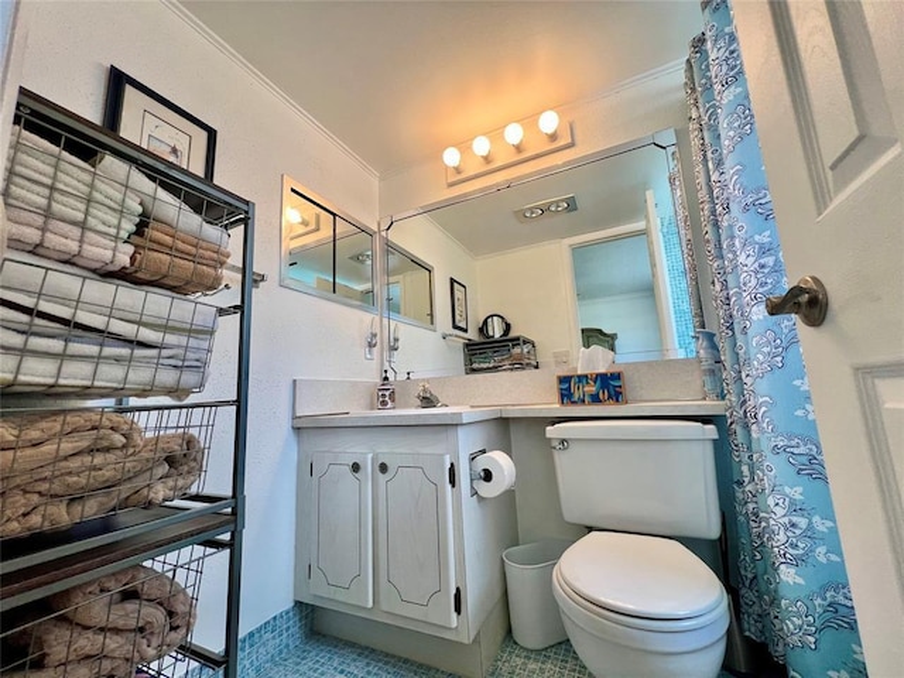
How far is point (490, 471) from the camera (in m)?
1.225
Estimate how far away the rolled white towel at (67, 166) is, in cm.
62.2
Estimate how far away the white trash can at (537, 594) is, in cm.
130.1
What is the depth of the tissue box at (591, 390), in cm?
147.2
